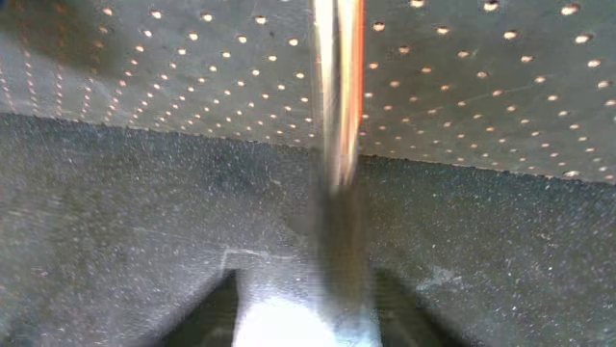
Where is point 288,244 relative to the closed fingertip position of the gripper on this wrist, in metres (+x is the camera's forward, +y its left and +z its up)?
(0.171, 0.017, -0.028)

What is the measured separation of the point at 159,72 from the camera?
8.73 inches

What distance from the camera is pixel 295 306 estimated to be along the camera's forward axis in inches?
10.08

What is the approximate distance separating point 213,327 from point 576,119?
0.688ft

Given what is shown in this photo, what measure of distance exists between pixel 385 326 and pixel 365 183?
19.1cm

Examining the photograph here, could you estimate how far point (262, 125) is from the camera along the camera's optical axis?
27.0cm

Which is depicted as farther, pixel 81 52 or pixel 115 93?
pixel 115 93

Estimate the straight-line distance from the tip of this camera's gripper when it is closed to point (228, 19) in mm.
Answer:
130

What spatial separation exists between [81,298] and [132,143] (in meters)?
0.15

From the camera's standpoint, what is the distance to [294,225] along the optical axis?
0.892ft

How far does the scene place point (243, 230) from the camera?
27.5 cm

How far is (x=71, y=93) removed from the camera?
11.14 inches

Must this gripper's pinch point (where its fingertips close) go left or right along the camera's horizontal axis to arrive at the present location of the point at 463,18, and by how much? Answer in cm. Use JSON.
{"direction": "right", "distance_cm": 6.2}

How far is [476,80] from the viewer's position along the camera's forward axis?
0.16 meters

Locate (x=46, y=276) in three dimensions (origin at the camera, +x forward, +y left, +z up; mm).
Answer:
(288, 242, -92)

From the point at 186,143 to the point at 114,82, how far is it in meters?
0.08

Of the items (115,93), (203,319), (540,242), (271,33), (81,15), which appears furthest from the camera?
(115,93)

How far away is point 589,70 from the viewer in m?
0.14

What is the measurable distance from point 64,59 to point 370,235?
0.27 m

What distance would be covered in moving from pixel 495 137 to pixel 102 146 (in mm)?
346

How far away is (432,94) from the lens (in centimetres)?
17.7

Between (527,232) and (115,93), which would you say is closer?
(527,232)

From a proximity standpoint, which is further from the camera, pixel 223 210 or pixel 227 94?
pixel 223 210

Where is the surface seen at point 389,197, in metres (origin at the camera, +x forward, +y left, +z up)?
(0.266, -0.068, -0.017)

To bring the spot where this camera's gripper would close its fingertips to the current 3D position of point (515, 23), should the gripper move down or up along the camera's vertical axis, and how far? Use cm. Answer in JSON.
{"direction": "up", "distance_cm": 8.9}

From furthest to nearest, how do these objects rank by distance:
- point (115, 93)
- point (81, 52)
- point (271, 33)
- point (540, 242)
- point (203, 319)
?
point (115, 93), point (540, 242), point (81, 52), point (271, 33), point (203, 319)

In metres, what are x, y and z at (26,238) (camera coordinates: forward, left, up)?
(0.300, 0.272, -0.059)
